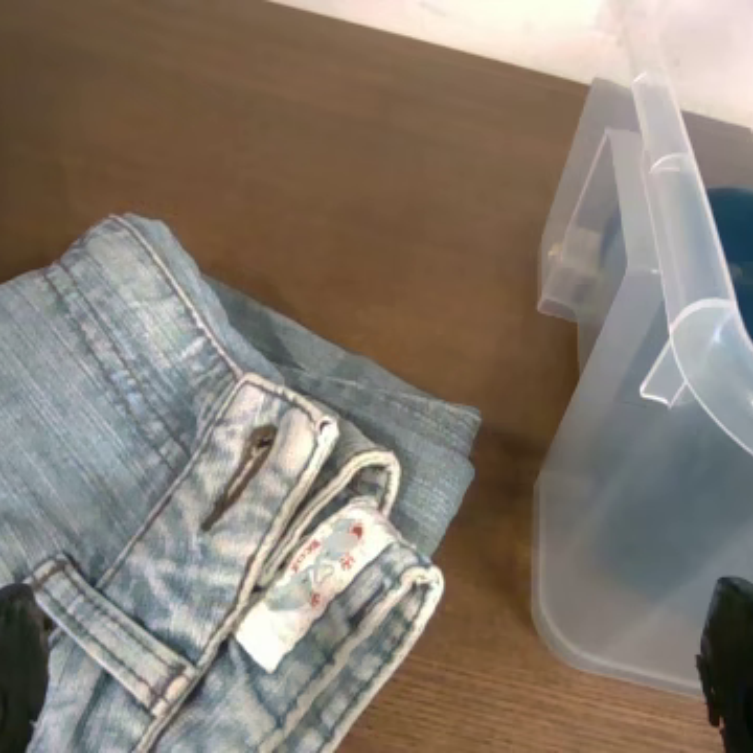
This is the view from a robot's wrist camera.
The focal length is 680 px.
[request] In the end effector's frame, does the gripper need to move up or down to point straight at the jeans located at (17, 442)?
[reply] Down.
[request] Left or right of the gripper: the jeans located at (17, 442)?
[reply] Left.
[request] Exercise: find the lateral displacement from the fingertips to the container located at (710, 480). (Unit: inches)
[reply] Right 2.9 in.
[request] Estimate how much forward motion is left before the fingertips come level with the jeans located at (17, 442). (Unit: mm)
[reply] 93 mm.
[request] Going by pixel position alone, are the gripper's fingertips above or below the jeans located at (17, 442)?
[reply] Below.
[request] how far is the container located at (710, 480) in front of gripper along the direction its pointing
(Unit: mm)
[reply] 52 mm.
